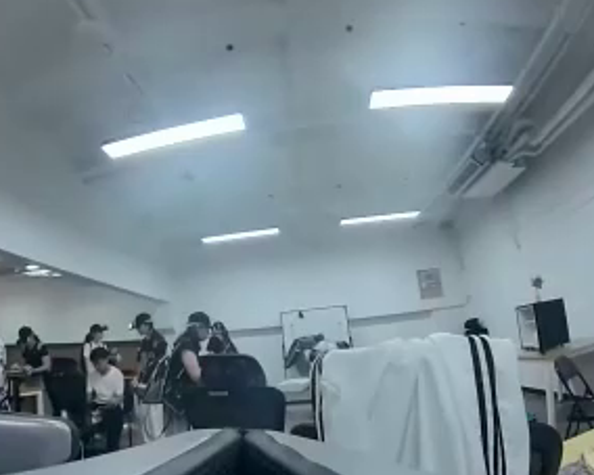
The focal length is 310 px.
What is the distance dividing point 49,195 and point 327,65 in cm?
358.7

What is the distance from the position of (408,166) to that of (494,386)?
4914 millimetres

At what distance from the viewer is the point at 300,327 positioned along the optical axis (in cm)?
561.0

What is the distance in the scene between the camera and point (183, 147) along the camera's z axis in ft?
12.682

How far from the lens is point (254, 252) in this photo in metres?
6.031

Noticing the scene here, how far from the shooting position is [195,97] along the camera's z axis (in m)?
3.284

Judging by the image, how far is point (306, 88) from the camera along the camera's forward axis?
3.436 metres

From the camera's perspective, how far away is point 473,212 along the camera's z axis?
5520mm

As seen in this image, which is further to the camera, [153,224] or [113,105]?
[153,224]

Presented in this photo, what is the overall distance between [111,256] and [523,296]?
6270 millimetres

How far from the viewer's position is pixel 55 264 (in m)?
3.228

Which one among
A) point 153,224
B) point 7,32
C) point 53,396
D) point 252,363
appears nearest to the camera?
point 252,363

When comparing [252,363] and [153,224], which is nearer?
[252,363]

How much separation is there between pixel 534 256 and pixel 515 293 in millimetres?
758

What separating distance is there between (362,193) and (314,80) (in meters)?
2.659

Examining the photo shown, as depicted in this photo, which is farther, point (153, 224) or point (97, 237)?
point (153, 224)

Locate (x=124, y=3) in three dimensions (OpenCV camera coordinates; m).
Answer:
(-1.324, -1.998, 2.106)

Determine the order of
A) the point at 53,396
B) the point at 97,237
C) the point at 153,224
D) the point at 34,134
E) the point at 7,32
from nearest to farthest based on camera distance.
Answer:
the point at 7,32 < the point at 53,396 < the point at 34,134 < the point at 97,237 < the point at 153,224

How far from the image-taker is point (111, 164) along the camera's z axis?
385.5 centimetres

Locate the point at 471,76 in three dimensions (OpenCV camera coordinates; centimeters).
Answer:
(201.0, -184.8, 334.4)

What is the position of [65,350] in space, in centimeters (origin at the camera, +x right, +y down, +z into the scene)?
(-440.6, 210.2, 480.3)

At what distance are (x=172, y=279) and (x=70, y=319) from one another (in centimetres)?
222.5

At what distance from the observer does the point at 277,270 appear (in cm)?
593.8
